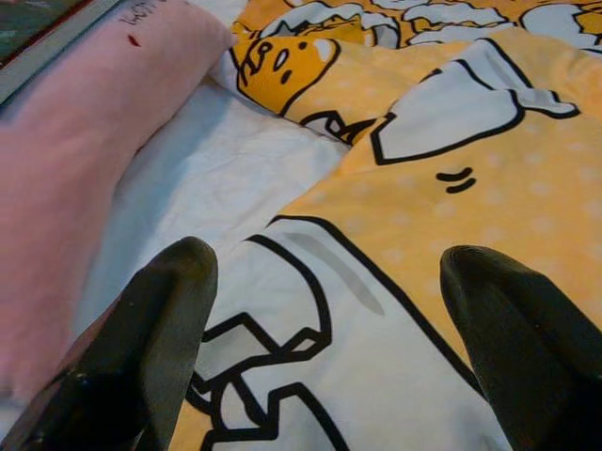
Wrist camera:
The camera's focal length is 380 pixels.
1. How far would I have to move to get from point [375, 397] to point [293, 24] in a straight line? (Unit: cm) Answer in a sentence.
Going straight from point [375, 397] to point [293, 24] covers 47 centimetres.
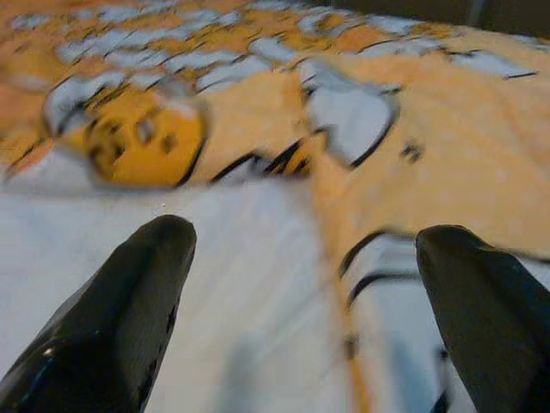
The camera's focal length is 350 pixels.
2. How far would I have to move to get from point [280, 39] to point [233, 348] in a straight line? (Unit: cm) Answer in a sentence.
Going straight from point [280, 39] to point [233, 348] covers 56 centimetres.
